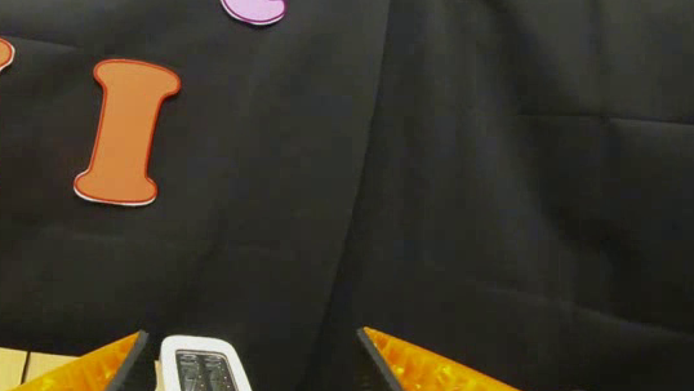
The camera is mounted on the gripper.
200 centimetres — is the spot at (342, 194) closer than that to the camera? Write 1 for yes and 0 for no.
1

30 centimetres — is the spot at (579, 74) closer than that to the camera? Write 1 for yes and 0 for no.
0

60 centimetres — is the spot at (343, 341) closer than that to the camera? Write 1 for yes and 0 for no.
0

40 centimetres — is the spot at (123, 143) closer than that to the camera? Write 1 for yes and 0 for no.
0

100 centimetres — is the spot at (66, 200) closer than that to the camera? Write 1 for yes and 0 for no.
1

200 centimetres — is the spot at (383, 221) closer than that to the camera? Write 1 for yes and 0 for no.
1

